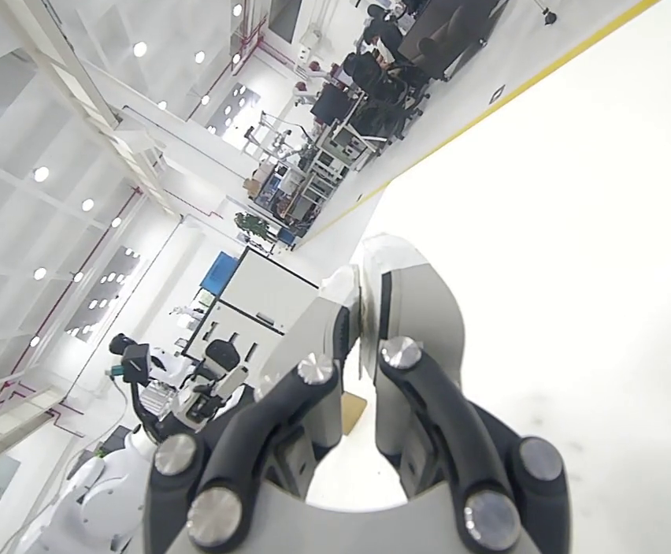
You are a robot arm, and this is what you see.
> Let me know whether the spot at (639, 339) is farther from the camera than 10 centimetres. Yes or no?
Yes.
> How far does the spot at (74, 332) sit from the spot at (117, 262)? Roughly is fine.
146 centimetres.
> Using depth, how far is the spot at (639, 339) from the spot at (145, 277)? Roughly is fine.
744 centimetres.
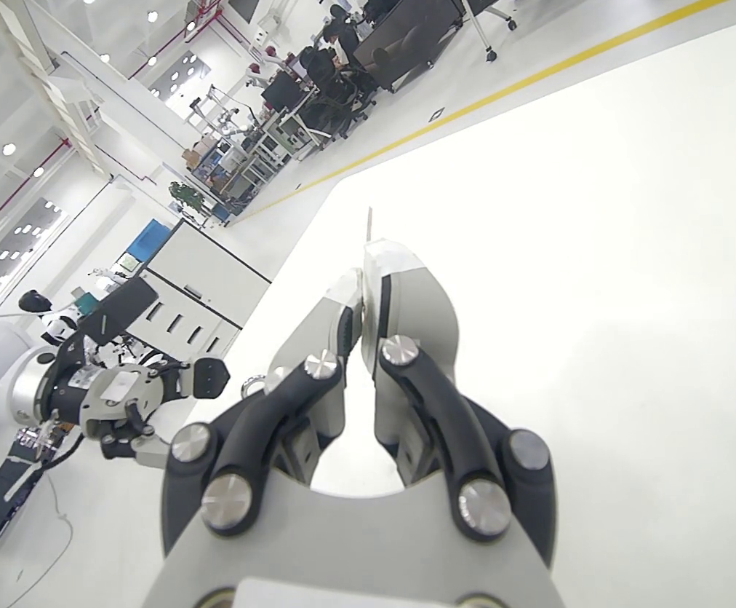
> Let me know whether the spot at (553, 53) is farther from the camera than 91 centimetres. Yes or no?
Yes.
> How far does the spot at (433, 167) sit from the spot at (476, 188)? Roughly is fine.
12 centimetres.
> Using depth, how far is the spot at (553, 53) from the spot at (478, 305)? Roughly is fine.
240 centimetres.
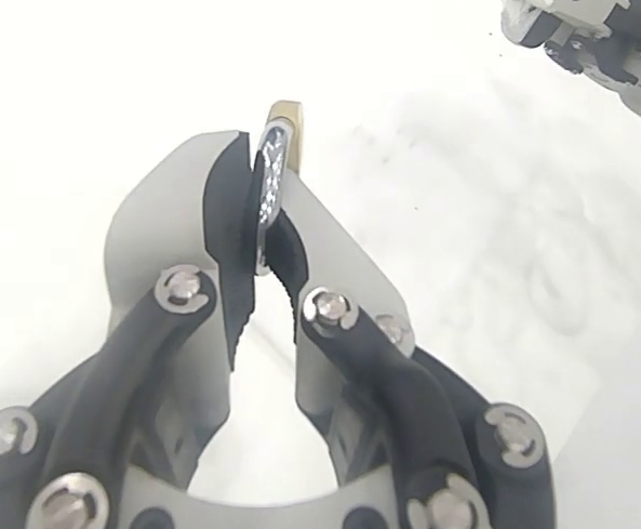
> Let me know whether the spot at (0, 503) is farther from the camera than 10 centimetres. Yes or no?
No.
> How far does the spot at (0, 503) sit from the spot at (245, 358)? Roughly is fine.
22 centimetres.
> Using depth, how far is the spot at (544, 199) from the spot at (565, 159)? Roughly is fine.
6 centimetres.
